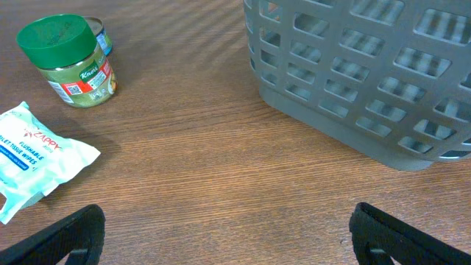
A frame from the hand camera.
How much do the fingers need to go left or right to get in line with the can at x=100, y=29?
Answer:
19.1 centimeters to the left.
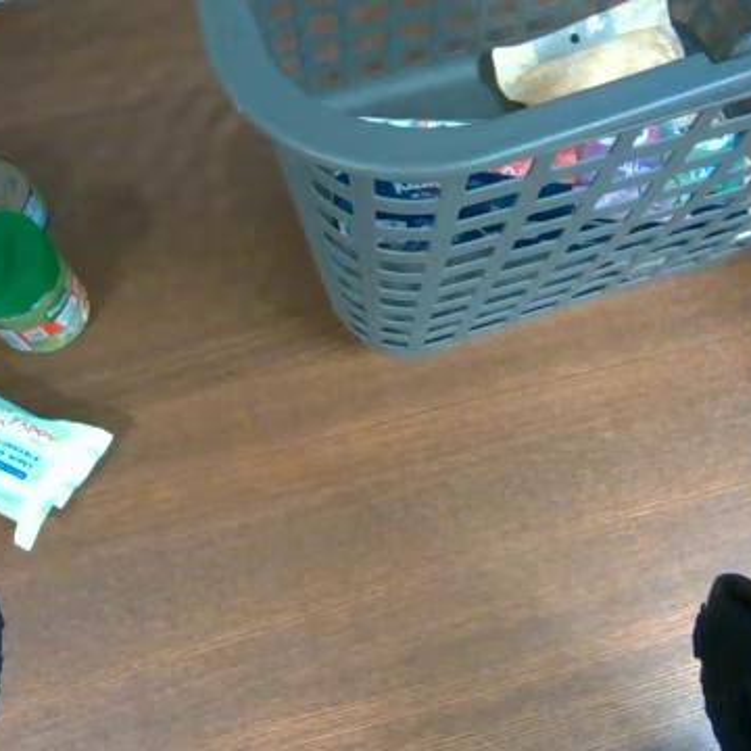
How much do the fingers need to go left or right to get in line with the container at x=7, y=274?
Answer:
22.5 centimeters to the left.
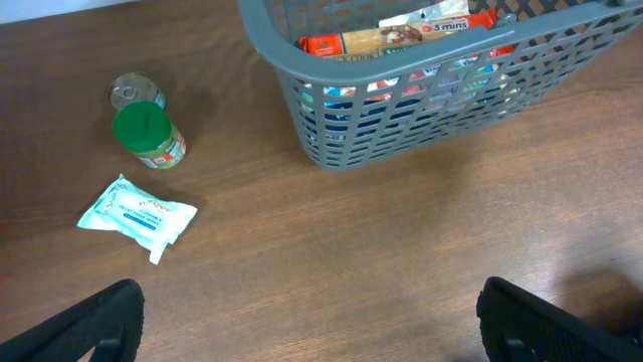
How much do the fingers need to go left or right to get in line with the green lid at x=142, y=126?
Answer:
23.1 centimeters to the left.
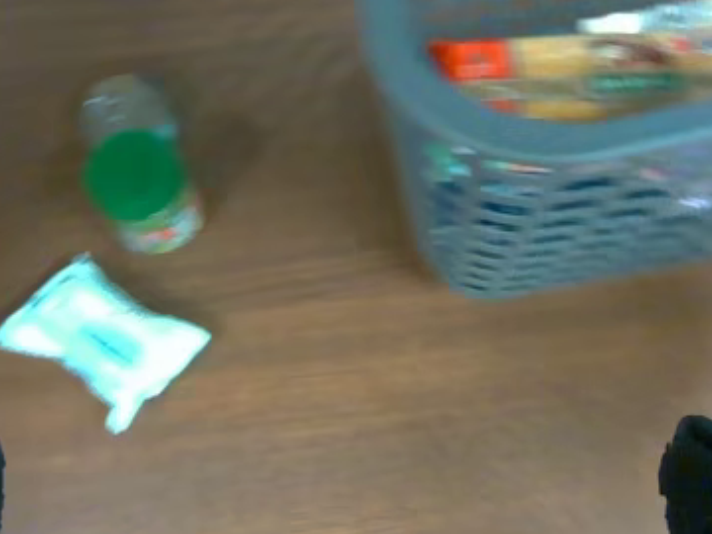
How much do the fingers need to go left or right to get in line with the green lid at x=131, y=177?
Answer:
15.9 centimeters to the left.
